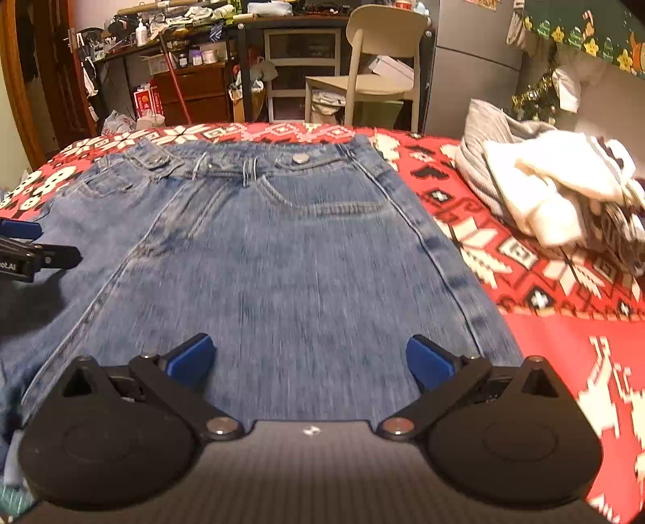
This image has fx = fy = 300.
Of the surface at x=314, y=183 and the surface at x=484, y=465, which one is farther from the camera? The surface at x=314, y=183.
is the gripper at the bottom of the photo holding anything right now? it doesn't seem to be holding anything.
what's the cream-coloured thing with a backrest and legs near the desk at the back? it's a chair.
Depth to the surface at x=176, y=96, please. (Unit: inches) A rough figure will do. 58 in.
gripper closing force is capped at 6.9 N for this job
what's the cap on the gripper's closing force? the closing force is capped at 6.9 N.
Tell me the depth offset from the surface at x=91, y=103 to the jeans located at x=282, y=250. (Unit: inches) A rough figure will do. -48 in.
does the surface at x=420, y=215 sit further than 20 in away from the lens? No.
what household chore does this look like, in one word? folding
